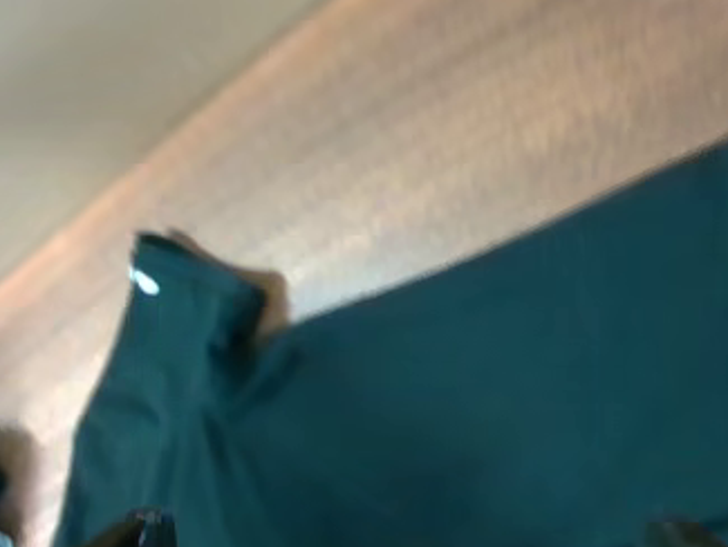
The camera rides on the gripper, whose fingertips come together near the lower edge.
**How far in front of the tool tip does the T-shirt at (688, 359) sit along the gripper's pointing direction, ignoring sideways offset? Roughly is fine. Don't use digits.**
two hundred nine millimetres

**I'm aiming for the T-shirt at (688, 359): left or right from here?**
right

